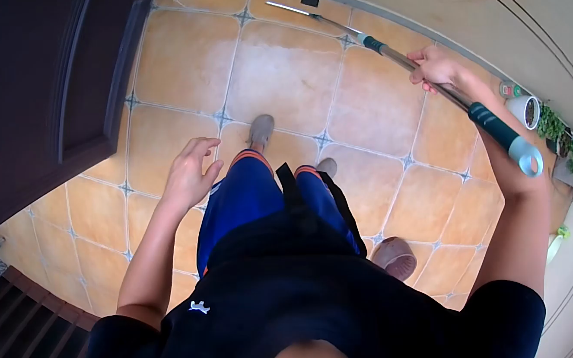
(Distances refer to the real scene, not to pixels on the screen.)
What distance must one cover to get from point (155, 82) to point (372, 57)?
1.074 metres

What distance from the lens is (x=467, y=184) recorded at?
140.3 centimetres

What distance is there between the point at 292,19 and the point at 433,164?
1.078 meters

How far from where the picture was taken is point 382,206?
1.435 meters

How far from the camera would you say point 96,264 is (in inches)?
57.31

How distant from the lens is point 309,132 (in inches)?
49.44

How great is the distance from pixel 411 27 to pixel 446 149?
0.706m

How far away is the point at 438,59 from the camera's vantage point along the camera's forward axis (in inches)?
13.21

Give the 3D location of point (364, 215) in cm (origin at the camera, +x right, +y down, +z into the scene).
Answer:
(43.1, 20.4, 140.8)

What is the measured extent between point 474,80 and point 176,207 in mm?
479

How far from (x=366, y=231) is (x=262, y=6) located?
1.310 m

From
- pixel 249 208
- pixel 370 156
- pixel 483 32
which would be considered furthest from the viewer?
pixel 370 156

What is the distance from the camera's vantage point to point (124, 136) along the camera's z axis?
1198 mm

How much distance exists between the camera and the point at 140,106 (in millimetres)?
1168

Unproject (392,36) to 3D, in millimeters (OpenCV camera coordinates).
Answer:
(533, -682, 1083)

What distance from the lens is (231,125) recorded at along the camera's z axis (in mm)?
1233

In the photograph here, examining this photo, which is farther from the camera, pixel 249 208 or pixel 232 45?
pixel 232 45

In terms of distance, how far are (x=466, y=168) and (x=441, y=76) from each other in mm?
1373

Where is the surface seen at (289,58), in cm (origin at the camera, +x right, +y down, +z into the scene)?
(1.7, -55.4, 113.5)

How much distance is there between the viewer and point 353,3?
1.023m

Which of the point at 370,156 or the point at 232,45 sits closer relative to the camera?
the point at 232,45

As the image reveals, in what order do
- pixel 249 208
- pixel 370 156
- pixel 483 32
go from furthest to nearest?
pixel 370 156, pixel 483 32, pixel 249 208
